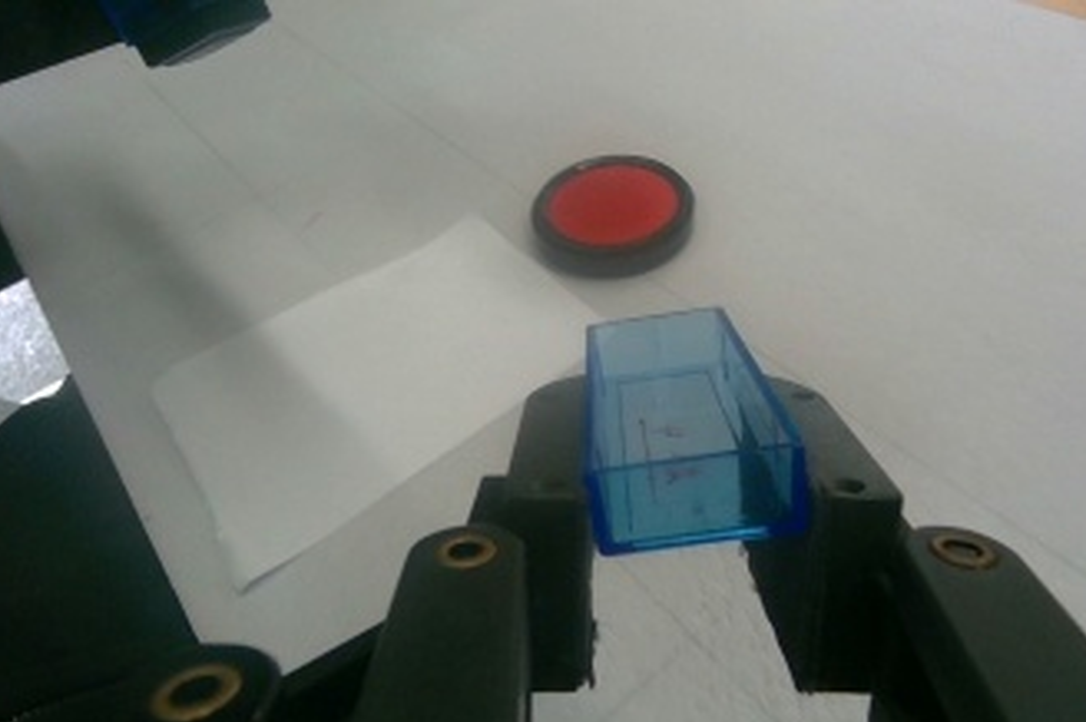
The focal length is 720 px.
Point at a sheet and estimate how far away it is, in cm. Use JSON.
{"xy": [352, 375], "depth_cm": 27.4}
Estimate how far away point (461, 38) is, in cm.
44.1
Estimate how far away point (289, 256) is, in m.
0.32
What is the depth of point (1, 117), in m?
0.43
